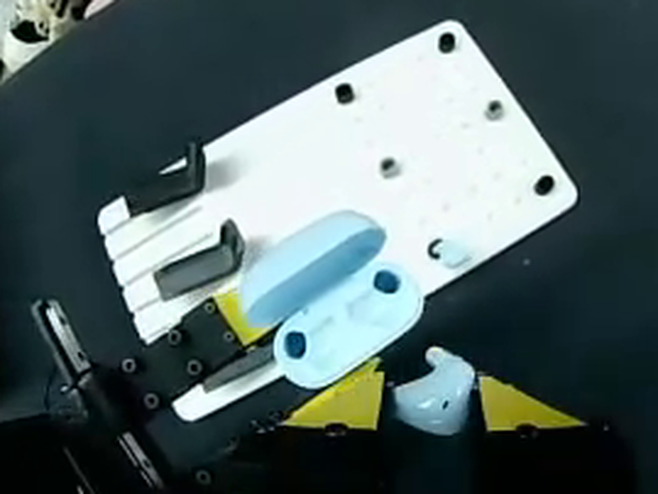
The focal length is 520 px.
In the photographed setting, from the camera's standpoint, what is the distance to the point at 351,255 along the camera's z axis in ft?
0.49

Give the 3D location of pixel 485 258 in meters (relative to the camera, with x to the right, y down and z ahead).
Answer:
(0.096, 0.008, 0.309)

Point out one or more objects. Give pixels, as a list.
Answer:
- blue earbud [431, 394]

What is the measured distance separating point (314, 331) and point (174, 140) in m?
0.26

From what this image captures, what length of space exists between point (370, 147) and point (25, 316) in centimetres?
30.2

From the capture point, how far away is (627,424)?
11.19 inches

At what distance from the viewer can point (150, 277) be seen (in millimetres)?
341

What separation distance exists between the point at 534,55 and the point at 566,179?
0.327 ft

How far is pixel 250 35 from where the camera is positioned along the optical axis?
0.37 meters

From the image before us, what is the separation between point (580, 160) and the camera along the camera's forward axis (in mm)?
315

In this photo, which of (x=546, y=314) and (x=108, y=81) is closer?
(x=546, y=314)

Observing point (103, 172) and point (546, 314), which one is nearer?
point (546, 314)

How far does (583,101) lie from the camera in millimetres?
322

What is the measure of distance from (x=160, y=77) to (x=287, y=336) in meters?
0.30

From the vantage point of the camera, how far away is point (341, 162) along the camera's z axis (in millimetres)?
333

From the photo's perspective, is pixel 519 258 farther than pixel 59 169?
No

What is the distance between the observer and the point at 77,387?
0.528ft

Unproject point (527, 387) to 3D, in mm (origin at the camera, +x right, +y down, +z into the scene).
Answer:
(120, 91, 299)
